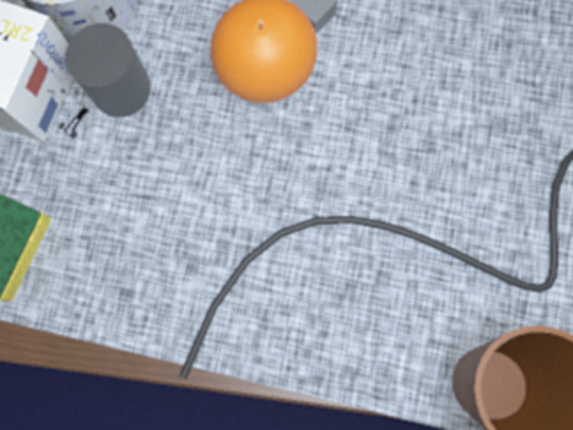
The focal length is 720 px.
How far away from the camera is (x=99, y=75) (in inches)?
18.24

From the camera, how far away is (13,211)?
0.486 metres

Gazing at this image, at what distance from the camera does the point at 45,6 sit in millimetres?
460

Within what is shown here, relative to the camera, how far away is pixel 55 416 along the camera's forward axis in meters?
1.365

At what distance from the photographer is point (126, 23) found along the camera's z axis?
1.735 feet

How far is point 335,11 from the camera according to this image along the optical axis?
1.746ft

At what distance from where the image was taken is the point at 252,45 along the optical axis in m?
0.465

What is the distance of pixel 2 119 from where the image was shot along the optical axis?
48.7cm
